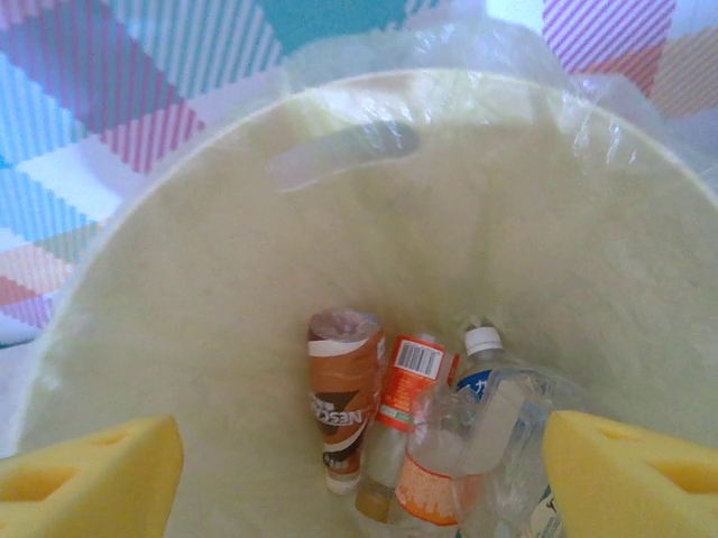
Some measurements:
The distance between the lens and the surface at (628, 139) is 146 mm.
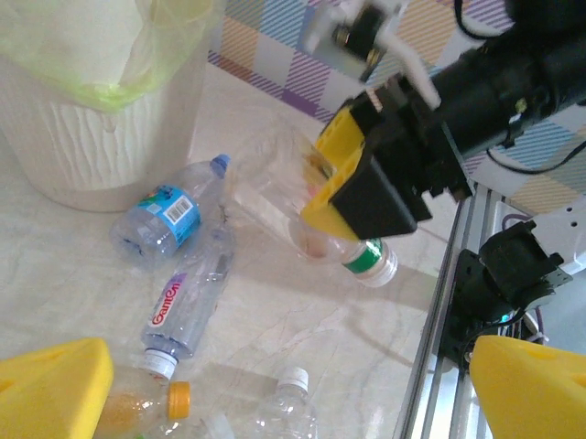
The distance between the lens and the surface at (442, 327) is 478 mm.
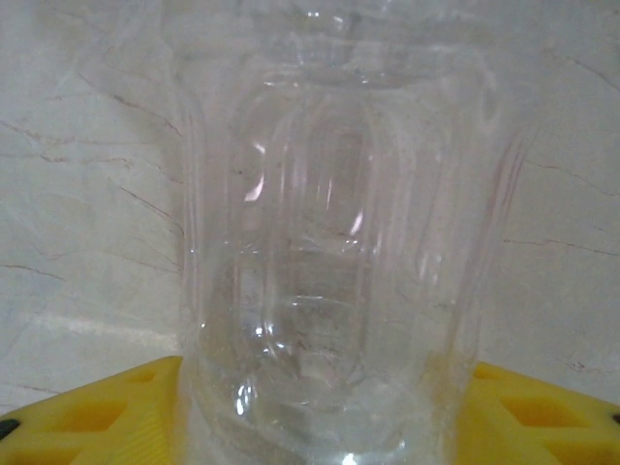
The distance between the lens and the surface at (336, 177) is 116 mm.
